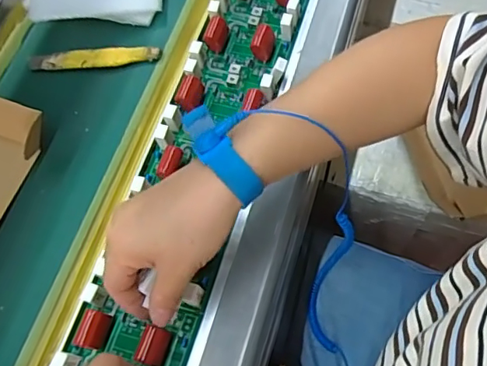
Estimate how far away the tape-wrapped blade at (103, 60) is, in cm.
48.6
